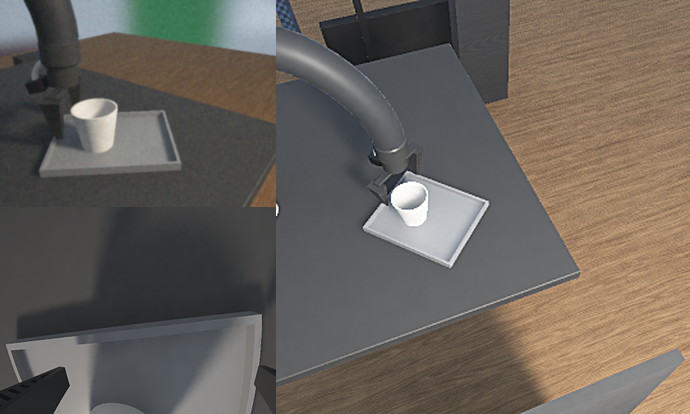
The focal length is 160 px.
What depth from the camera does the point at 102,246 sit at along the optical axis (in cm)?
9.9

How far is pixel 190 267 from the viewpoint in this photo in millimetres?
93

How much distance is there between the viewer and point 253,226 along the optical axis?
0.082m

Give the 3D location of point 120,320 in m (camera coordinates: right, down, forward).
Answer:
(-0.011, 0.007, 0.103)

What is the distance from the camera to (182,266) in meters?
0.093

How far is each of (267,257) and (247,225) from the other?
2.7cm

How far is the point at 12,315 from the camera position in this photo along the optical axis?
0.386ft

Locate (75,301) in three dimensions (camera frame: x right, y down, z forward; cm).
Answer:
(-4.3, -0.7, 10.6)

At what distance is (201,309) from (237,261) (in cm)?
4.1

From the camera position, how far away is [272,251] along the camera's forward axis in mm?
82

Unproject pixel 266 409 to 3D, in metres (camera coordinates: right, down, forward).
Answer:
(0.117, 0.093, 0.095)

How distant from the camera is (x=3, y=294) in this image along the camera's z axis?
117mm

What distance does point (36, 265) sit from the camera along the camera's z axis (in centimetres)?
10.8

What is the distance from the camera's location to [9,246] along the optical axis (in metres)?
0.111
